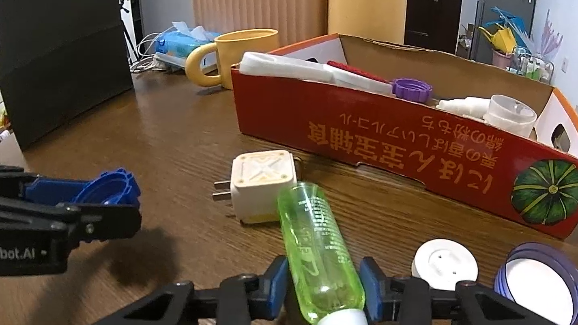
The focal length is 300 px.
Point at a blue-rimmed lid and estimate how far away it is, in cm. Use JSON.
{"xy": [537, 277], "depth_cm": 15.7}
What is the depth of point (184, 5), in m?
2.85
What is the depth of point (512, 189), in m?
0.19
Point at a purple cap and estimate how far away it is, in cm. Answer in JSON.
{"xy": [415, 90], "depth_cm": 35.1}
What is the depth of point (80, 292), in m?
0.14
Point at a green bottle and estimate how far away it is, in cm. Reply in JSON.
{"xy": [329, 290], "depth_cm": 11.5}
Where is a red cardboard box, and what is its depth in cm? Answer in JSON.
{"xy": [523, 180], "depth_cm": 17.9}
